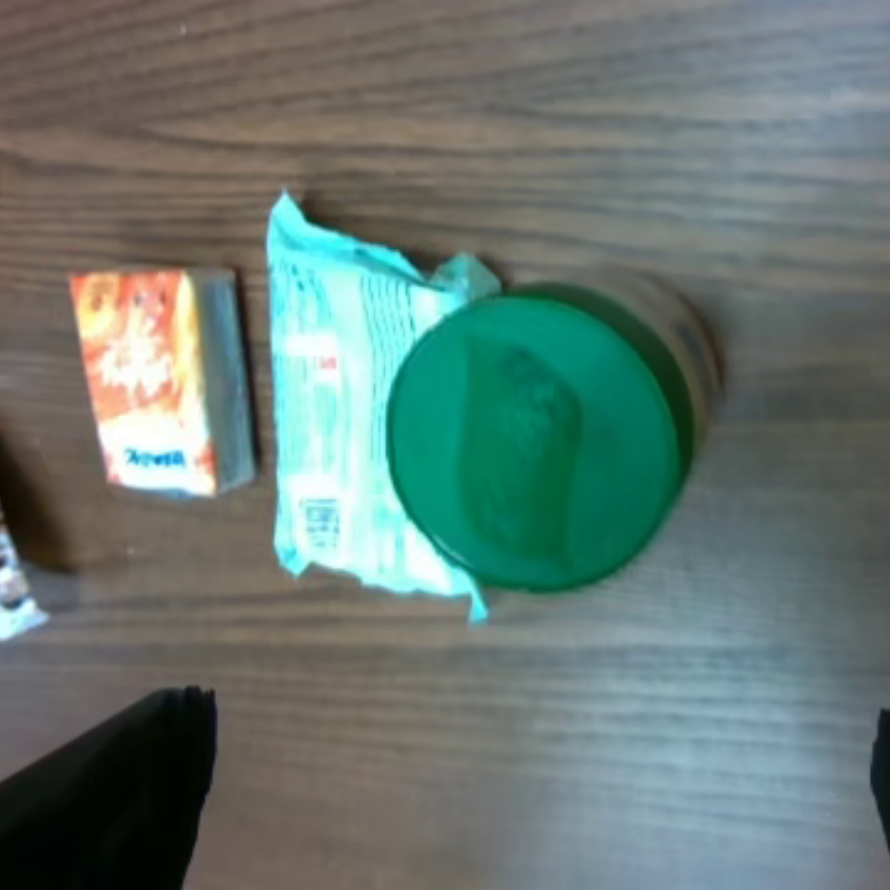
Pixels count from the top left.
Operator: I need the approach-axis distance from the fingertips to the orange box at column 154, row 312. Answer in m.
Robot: 0.177 meters.
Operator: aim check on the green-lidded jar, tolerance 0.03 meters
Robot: Yes.
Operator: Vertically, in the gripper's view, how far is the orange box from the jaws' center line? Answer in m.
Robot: 0.003 meters up in the tool frame.
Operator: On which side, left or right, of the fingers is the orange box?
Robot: Left, no doubt.
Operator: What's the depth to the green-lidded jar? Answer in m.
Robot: About 0.164 meters.
